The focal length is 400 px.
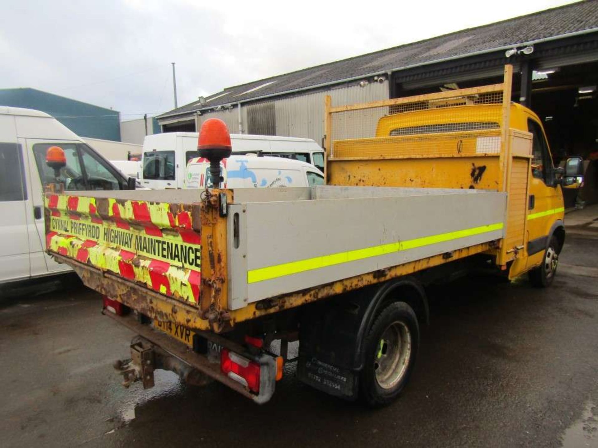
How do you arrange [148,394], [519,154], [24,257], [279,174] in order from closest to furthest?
[148,394] → [519,154] → [24,257] → [279,174]

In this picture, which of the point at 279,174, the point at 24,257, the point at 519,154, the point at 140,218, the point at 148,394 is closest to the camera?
the point at 140,218

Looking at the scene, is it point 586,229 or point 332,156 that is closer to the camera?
point 332,156

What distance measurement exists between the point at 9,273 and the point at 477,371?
559 centimetres

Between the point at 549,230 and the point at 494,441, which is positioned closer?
the point at 494,441

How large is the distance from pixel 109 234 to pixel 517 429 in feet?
10.4

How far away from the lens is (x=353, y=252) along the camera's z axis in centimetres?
247

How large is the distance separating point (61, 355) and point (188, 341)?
7.09 feet

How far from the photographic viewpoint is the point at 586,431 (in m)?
2.86

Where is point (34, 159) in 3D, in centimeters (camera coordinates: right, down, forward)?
(-352, -86, 537)

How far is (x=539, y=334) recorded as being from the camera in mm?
4586

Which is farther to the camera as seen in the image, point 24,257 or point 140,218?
point 24,257

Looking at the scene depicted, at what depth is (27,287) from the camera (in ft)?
21.2

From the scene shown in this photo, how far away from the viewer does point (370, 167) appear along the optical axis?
16.9 feet

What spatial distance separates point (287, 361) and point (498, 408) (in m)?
1.75

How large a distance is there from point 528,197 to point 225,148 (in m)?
4.03

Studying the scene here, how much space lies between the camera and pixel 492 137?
423cm

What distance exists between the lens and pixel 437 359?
3965 mm

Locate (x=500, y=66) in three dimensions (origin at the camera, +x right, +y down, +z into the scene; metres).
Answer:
(5.44, -4.27, 10.91)

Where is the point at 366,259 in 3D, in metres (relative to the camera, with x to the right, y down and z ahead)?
(0.43, 0.22, 2.56)

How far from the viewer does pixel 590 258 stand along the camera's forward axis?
839 centimetres

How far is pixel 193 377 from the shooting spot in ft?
8.75

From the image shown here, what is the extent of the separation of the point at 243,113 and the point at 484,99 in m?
15.3
